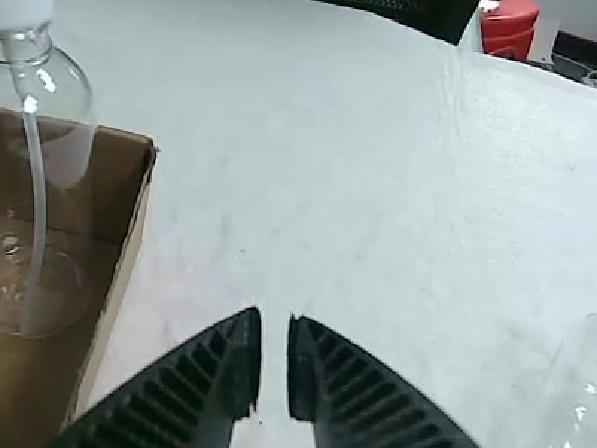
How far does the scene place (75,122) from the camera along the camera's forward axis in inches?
6.92

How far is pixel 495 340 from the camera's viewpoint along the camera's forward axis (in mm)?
270

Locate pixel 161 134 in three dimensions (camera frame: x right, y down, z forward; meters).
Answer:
(-0.063, -0.041, 0.311)

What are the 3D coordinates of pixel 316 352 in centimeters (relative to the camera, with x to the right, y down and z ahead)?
(0.3, 2.3, 12.3)

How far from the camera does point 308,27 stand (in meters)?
0.41

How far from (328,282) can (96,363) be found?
0.10 m

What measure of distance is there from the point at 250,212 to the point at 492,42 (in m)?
1.17

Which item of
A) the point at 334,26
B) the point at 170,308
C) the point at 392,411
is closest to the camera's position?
the point at 392,411

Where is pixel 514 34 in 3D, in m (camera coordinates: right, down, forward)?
(0.427, -0.374, 1.326)

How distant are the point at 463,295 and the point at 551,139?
15.4 cm

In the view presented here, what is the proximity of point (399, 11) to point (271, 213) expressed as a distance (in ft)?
1.19

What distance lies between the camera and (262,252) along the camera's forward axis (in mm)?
275

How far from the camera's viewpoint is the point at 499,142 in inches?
14.76

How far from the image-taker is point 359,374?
0.12 metres

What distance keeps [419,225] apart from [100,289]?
0.478 ft

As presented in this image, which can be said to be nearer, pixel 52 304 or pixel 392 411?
pixel 392 411

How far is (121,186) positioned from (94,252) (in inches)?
1.16

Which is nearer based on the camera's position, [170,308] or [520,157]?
[170,308]

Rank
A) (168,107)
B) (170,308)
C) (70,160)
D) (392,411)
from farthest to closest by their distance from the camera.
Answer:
(168,107), (170,308), (70,160), (392,411)

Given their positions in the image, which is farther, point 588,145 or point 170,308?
point 588,145

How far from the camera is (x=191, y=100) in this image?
0.34 meters

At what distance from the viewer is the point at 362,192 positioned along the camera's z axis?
316 millimetres

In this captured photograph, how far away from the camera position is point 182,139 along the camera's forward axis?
1.027 feet
